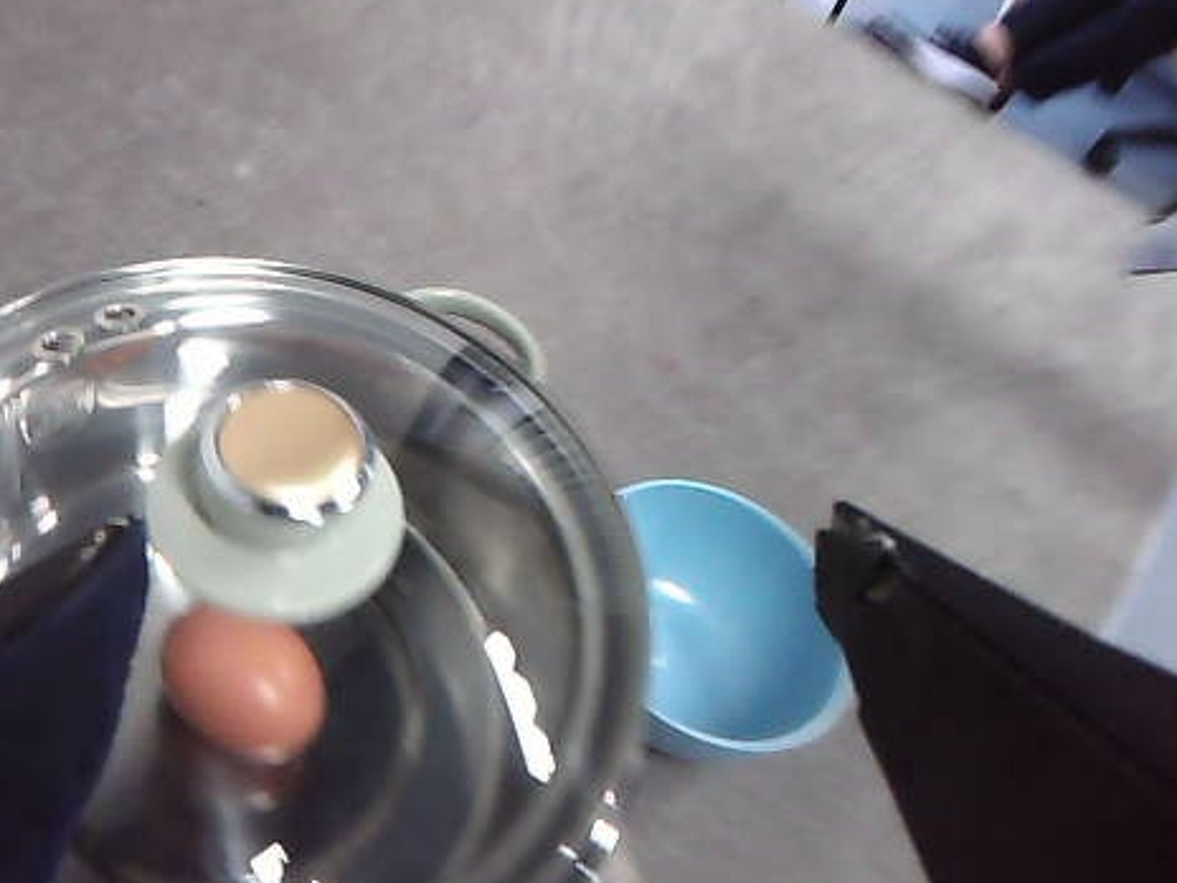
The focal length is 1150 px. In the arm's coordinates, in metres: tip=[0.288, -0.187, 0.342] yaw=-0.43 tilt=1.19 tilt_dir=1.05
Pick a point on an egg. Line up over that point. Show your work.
Egg: at (247, 688)
Going straight down, the gripper lands: below the picture
Error right in the picture: about -0.025 m
Error up in the picture: about 0.113 m
Picture right, in the arm's axes = (cos(yaw), sin(yaw)) = (cos(-0.43), sin(-0.43)) = (0.909, -0.417)
Picture up, in the arm's axes = (-sin(yaw), cos(yaw)) = (0.417, 0.909)
Move = error right * picture right + error up * picture up = -0.025 * (0.909, -0.417) + 0.113 * (0.417, 0.909) = (0.024, 0.113) m
Target = tip + move = (0.288, -0.187) + (0.024, 0.113) = (0.312, -0.074) m
Distance to move = sqrt(0.024^2 + 0.113^2) = 0.116 m
Lined up before the move (within 0.02 m)? 0.116 >= 0.02, so no
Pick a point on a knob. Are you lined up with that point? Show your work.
Knob: at (285, 488)
Going straight down, the gripper lands: below the picture
Error right in the picture: about -0.024 m
Error up in the picture: about 0.111 m
Picture right, in the arm's axes = (cos(yaw), sin(yaw)) = (cos(-0.43), sin(-0.43)) = (0.909, -0.417)
Picture up, in the arm's axes = (-sin(yaw), cos(yaw)) = (0.417, 0.909)
Move = error right * picture right + error up * picture up = -0.024 * (0.909, -0.417) + 0.111 * (0.417, 0.909) = (0.024, 0.111) m
Target = tip + move = (0.288, -0.187) + (0.024, 0.111) = (0.312, -0.076) m
Distance to move = sqrt(0.024^2 + 0.111^2) = 0.114 m
Lined up (within 0.02 m)? 0.114 >= 0.02, so no
